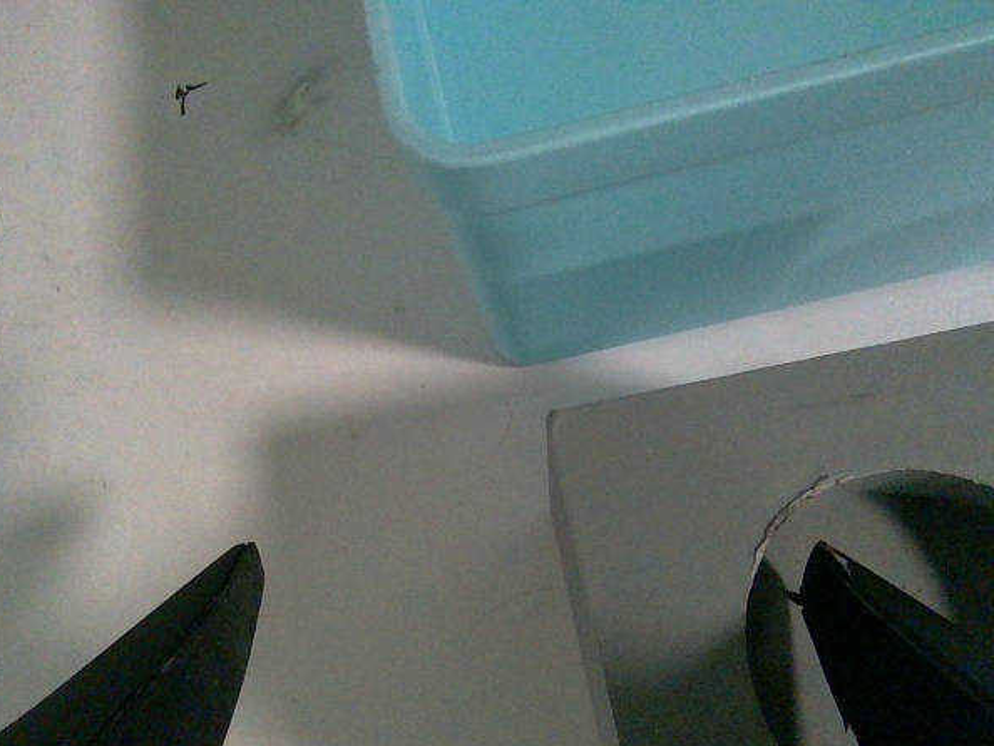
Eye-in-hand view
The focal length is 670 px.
Camera view: the blue box at pixel x=650, y=168 left or right of the gripper?
[A] left [B] right
=> [B] right
How far is it, along the gripper's heading, from the fingertips to the blue box at pixel x=650, y=168?
[A] 0.9 centimeters [B] 0.5 centimeters [C] 1.8 centimeters [D] 3.4 centimeters
=> [D] 3.4 centimeters
